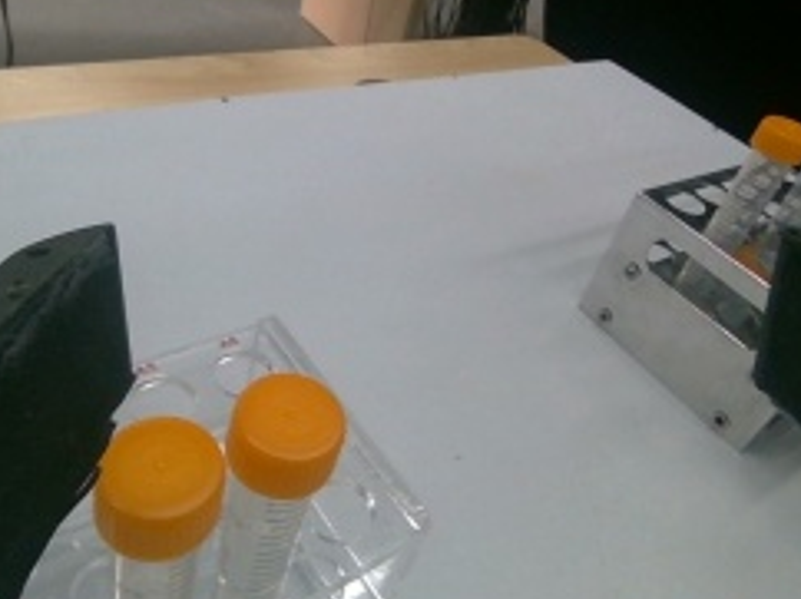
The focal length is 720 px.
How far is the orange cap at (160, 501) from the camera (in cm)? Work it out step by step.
Physical size: about 2.2 cm
Edges: (160, 418), (160, 560)
Size in the image = 560 - 418 = 142 px
Distance from the camera = focal length * physical size / size in the image = 720 * 2.2 / 142 = 11.2 cm
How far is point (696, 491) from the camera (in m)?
0.295
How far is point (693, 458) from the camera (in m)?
0.309
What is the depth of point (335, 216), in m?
0.392
